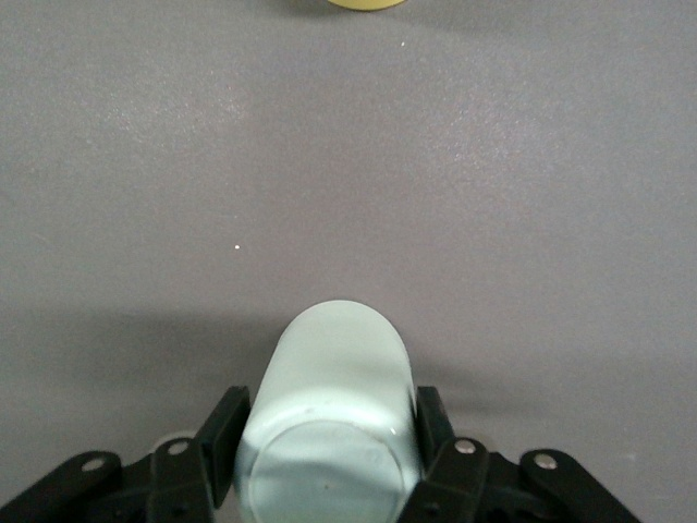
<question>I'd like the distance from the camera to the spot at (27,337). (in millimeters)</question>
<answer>204 mm from the camera.</answer>
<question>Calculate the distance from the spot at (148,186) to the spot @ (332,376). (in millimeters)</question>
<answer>About 135 mm apart.</answer>
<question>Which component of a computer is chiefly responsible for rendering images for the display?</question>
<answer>The graphics processing unit</answer>
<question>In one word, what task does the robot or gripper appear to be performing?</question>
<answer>Grasping</answer>
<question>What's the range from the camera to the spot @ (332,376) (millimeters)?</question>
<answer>The spot @ (332,376) sits about 129 mm away.</answer>
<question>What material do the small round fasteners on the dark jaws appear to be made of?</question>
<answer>Shiny metal</answer>
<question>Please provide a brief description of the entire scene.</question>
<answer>A pale, rounded, roughly cylindrical object is positioned between two black gripper jaws at the bottom of the view. The surface behind it is plain and grey, with soft shadows and a few tiny bright specks. Part of a yellow object with a curved edge is visible at the top.</answer>
